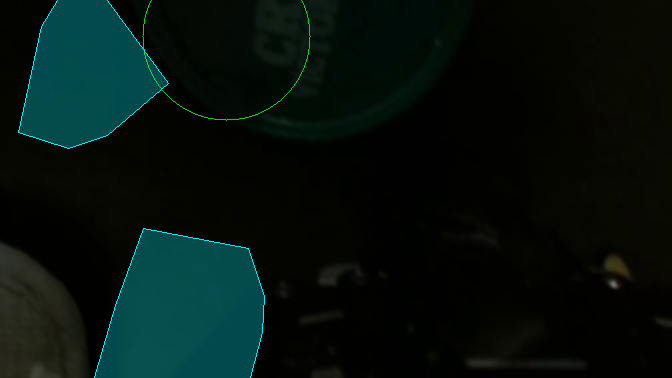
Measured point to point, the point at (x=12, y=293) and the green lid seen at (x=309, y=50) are 0.128 m apart.
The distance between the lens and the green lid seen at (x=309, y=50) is 0.138 m.
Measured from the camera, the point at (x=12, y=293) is 0.168 m away.
